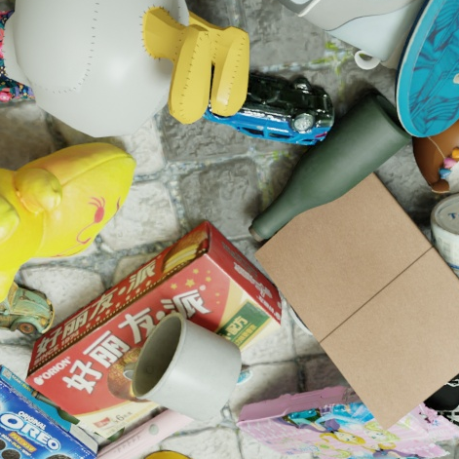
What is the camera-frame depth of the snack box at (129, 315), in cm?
88.5
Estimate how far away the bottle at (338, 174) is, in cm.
80.4
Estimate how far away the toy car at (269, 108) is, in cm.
75.9
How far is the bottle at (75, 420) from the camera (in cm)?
95.9
